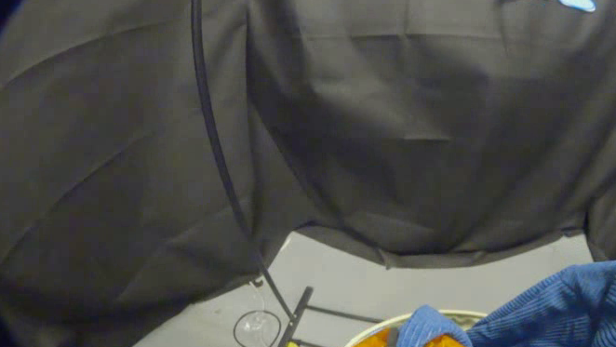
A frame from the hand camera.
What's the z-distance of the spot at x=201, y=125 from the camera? It's about 95.6 centimetres away.
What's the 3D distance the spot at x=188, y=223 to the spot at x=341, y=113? Straight line: 67.0 centimetres.
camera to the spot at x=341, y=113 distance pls Maybe 88.3 centimetres.
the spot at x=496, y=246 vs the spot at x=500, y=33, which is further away It's the spot at x=496, y=246.
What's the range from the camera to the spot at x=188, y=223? Maybe 98.2 centimetres.
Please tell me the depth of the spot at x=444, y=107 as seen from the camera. That's 74.7 centimetres.
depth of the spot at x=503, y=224 Maybe 86.2 centimetres.
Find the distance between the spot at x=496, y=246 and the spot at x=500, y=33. Best guess: 86.4 centimetres.
